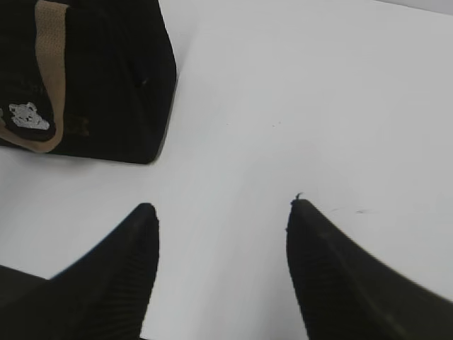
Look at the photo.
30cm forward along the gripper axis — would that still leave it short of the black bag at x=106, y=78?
nope
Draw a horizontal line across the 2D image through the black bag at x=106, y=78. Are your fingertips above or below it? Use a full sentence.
In the 2D image, the fingertips are below the black bag at x=106, y=78.
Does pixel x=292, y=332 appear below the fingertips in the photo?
Yep.
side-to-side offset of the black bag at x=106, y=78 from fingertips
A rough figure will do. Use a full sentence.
The TCP must translate sideways to align with the black bag at x=106, y=78, by 4in to the left.
